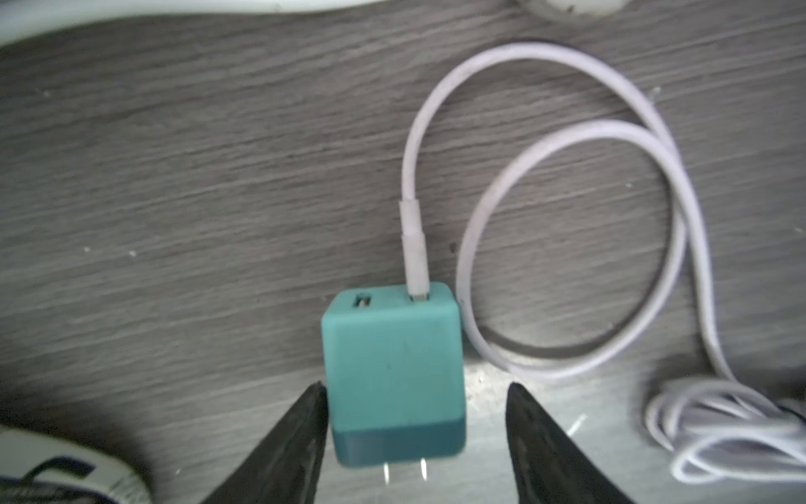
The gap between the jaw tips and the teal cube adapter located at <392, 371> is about 30 millimeters.
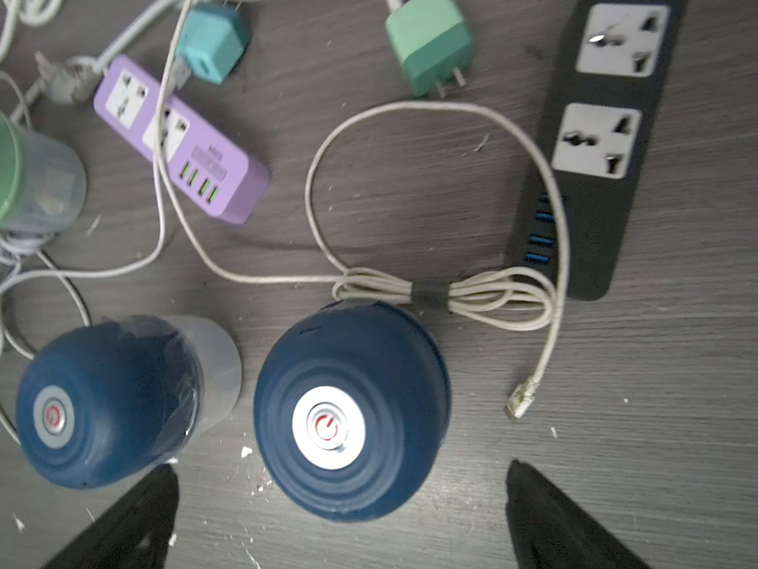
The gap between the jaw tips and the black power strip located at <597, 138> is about 198 millimeters.
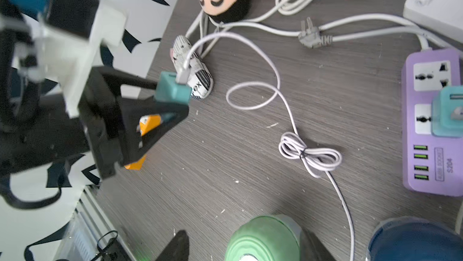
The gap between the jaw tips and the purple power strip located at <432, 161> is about 243 millimeters.
